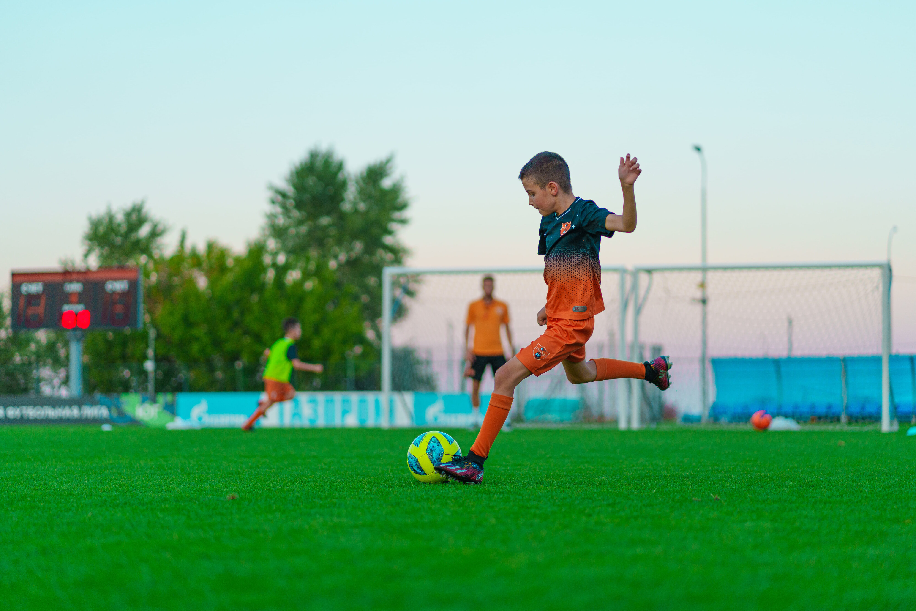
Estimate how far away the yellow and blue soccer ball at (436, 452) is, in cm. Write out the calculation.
Endpoints: (406, 456), (461, 456)
Physical size ≈ 30.0 cm
Apparent size = 461 − 406 = 55 px
Focal length ≈ 910 px
Distance = focal length × physical size ÷ apparent size = 910 × 30.0 ÷ 55 = 496.4 cm
